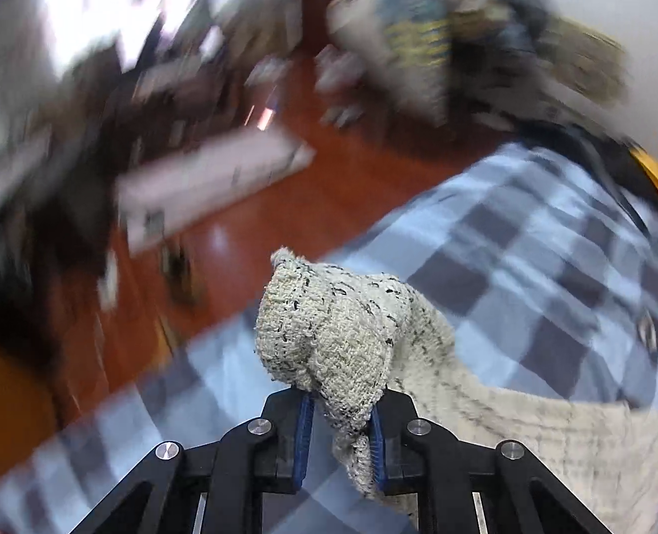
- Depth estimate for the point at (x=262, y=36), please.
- around 248.4 centimetres
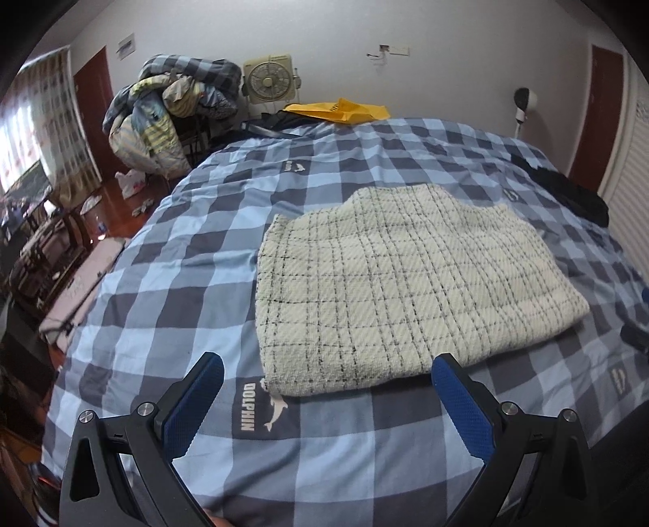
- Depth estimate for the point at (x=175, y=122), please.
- around 108.7 centimetres
